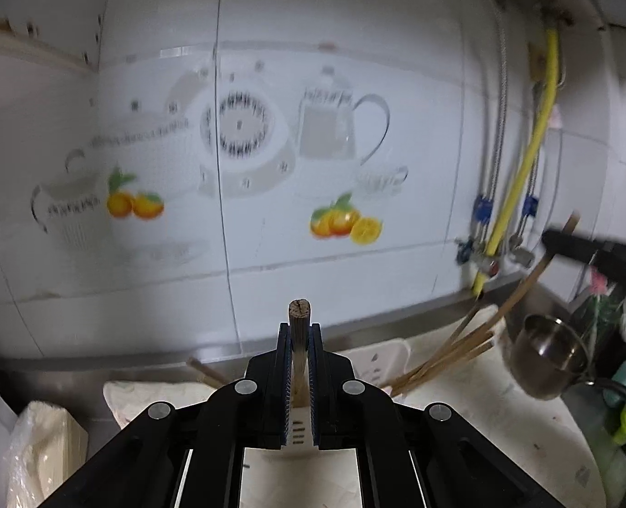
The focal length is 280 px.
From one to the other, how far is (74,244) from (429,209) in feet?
1.508

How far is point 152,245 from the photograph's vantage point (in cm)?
26.8

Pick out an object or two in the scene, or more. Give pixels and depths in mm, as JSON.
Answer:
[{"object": "utensil basket", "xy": [382, 358], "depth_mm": 334}, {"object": "cloth", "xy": [494, 403], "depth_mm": 361}]

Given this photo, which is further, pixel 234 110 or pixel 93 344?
pixel 93 344

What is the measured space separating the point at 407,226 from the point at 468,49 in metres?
0.300

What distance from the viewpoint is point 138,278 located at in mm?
276

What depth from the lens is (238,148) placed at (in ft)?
0.850

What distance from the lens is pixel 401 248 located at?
0.388 metres

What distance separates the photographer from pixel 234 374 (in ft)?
1.107

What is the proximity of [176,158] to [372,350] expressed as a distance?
307 millimetres

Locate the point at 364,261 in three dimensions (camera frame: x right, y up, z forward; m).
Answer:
(0.069, -0.010, 0.375)

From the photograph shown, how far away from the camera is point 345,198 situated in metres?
0.325

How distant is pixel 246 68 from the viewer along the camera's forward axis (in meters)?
0.226

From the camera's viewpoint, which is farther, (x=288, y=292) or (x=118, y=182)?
(x=288, y=292)

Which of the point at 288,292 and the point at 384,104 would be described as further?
the point at 288,292

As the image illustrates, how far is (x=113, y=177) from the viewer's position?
8.77 inches

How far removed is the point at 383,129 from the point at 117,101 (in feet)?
0.958

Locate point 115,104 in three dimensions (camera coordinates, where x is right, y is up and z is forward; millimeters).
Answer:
(-188, 147, 193)
